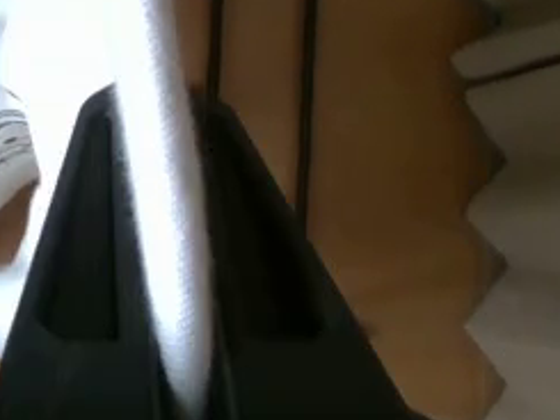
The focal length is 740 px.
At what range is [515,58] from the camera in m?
1.289

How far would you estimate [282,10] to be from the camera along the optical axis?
1243 millimetres

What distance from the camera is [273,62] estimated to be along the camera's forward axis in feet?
4.074

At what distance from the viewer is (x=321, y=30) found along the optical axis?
1.263m

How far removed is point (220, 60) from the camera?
47.87 inches

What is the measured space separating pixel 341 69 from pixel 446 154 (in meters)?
0.230

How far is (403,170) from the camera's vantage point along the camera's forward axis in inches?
51.83

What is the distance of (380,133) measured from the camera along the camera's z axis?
130.0 centimetres

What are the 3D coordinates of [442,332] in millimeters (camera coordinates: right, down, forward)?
(257, 198, 1347)

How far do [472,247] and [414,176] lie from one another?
0.502 ft

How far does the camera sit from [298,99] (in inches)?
49.52

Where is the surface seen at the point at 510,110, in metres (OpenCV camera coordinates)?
(0.372, -0.170, 1.338)

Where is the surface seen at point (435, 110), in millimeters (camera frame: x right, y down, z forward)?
(253, -171, 1328)

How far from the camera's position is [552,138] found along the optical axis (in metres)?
1.244
